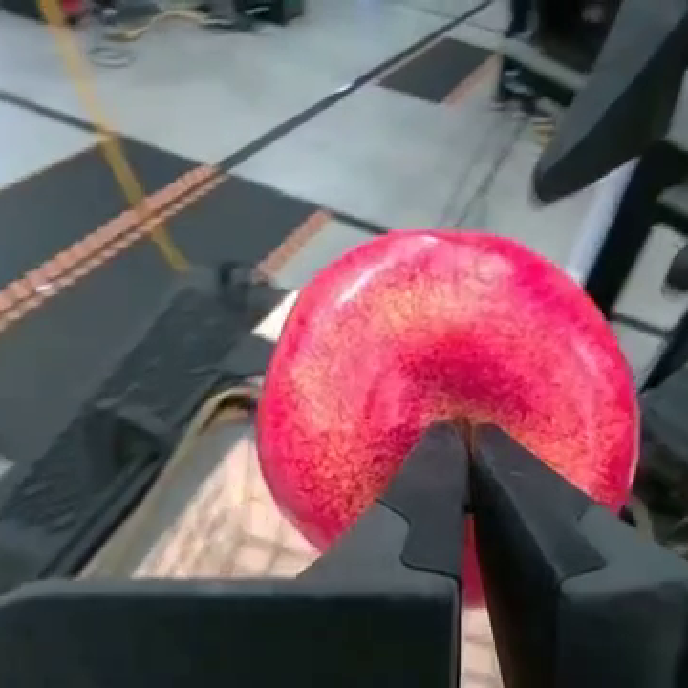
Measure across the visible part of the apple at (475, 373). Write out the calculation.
Actual size ~ 7.3 cm
Edges: (259, 405), (622, 353)
Apparent size = sqrt((622 - 259)**2 + (405 - 353)**2) = 367 px
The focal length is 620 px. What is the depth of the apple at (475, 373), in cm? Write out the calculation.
Depth = focal length * actual size / apparent size = 620 * 7.3 / 367 = 12.3 cm
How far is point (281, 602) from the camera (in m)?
0.034
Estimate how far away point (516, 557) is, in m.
0.071
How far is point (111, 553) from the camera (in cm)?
42.1
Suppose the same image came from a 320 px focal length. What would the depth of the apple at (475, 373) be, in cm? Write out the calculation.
Depth = focal length * actual size / apparent size = 320 * 7.3 / 367 = 6.4 cm
